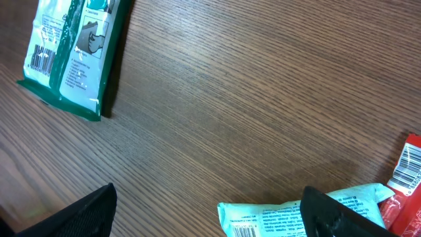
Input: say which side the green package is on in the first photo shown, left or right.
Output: left
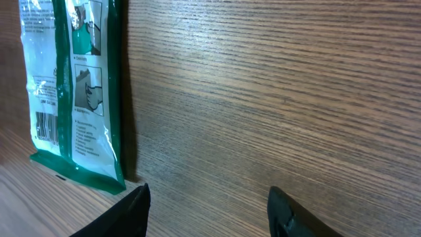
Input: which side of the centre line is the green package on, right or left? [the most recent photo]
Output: left
